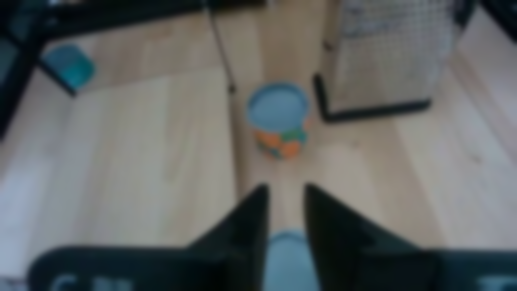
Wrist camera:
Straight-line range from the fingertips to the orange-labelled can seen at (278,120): 0.16 m.
